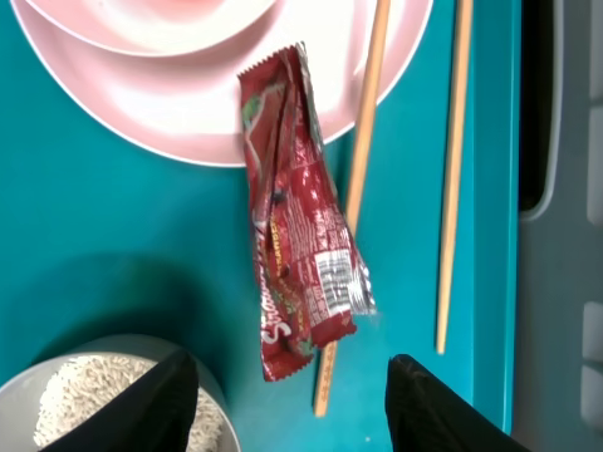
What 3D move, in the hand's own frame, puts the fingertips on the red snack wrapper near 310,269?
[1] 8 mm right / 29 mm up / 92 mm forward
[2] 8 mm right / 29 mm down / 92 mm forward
2
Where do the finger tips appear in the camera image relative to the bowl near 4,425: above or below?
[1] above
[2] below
1
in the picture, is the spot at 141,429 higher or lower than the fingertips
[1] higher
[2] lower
2
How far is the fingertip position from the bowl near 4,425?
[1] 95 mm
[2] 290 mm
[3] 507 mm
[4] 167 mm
4
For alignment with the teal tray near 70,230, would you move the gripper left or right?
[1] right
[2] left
2
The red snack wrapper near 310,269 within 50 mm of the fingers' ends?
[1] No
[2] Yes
1
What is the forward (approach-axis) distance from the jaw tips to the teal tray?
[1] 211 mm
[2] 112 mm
2
